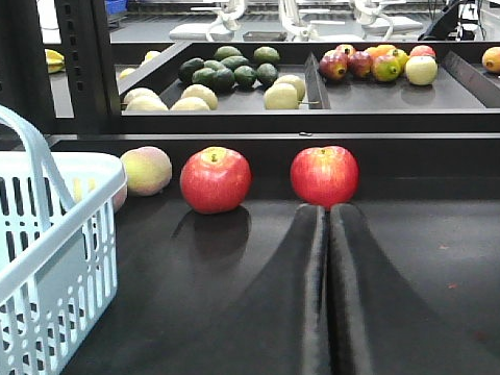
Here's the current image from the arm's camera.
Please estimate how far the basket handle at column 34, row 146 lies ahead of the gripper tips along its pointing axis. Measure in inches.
10.1 inches
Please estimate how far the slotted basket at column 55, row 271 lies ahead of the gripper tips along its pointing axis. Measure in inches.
10.1 inches
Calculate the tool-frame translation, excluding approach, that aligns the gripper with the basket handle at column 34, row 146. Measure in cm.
left 21.7 centimetres, down 9.0 centimetres
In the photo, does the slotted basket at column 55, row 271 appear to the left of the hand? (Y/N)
Y
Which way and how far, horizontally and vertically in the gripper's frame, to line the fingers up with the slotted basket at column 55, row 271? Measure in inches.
left 8.8 inches, down 8.1 inches
